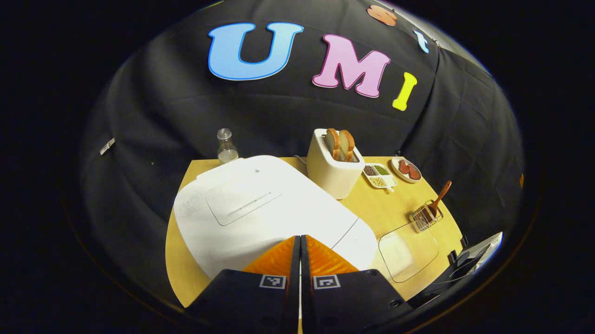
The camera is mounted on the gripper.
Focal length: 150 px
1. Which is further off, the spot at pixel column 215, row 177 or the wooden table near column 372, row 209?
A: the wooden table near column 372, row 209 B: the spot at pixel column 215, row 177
A
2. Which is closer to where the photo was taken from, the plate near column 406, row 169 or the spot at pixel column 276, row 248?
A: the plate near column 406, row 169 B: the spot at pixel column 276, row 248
B
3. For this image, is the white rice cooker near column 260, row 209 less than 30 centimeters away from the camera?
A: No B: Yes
B
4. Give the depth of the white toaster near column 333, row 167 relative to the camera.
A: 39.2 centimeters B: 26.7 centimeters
A
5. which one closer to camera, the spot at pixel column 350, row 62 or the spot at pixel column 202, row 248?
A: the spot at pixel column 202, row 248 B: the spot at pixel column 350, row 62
A
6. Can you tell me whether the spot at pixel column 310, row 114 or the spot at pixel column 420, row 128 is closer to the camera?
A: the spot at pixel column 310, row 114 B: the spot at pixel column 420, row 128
A
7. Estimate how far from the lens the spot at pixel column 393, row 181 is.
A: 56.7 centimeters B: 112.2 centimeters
A
